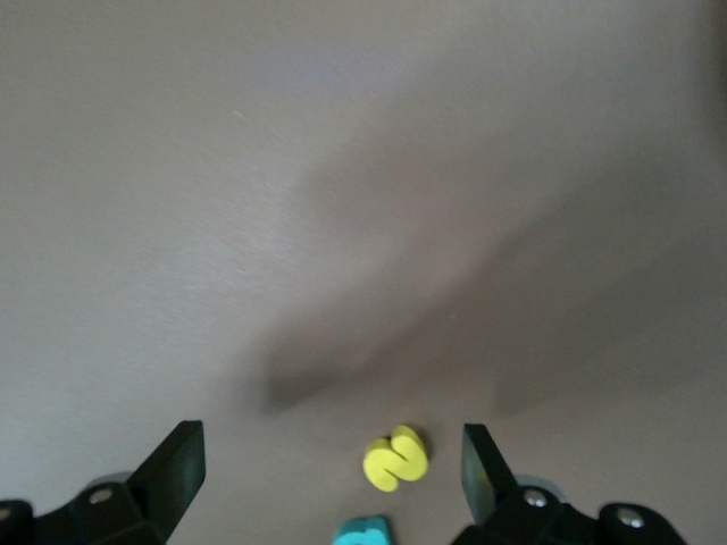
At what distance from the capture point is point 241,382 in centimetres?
17.9

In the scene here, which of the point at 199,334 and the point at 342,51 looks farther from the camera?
the point at 199,334

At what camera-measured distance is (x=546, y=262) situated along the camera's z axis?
0.16 metres

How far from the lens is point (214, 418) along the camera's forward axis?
0.18 metres

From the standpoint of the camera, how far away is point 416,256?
166 mm

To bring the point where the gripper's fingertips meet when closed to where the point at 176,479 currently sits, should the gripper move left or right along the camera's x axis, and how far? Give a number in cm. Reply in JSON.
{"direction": "left", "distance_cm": 4.5}

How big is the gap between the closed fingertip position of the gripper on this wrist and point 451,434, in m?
0.05

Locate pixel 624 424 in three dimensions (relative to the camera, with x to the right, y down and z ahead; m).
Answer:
(0.102, 0.059, 0.172)

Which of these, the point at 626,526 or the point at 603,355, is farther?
the point at 603,355

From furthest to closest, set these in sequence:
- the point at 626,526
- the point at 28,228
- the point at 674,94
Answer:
the point at 28,228 > the point at 674,94 > the point at 626,526

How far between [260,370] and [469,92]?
0.13m

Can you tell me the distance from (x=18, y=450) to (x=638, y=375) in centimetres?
26.1

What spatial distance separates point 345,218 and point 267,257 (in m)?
0.03

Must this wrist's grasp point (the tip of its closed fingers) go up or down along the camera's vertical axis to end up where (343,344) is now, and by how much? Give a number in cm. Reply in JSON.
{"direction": "up", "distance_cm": 3.2}

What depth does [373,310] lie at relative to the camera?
0.17m

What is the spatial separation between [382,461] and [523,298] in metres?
0.09

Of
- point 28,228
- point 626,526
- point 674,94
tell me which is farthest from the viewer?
point 28,228

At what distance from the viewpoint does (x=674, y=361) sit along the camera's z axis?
0.17 meters

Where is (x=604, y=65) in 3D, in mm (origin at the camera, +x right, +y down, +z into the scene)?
(83, -73, 151)

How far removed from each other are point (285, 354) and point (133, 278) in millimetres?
68

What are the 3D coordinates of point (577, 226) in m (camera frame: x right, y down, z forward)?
(0.078, -0.018, 0.161)

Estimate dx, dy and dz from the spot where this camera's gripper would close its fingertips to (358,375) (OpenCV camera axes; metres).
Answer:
(0.008, -0.019, 0.012)

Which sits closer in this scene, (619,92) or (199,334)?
(619,92)

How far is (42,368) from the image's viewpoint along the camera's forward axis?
183mm

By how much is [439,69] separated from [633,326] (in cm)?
12.0

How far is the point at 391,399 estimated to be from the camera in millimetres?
176

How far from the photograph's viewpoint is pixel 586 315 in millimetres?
166
